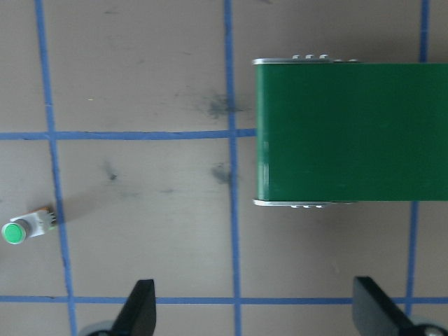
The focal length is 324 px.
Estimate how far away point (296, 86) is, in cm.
34.5
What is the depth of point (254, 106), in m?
0.417
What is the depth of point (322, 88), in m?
0.345
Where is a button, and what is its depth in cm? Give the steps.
Position in the image: (27, 227)
Edge pixels: (25, 214), (33, 236)
Apparent size = sqrt((33 - 25)^2 + (236 - 214)^2) = 23 px
Real size ≈ 3.1 cm
Depth = focal length * real size / apparent size = 324 * 3.1 / 23 = 43.7 cm
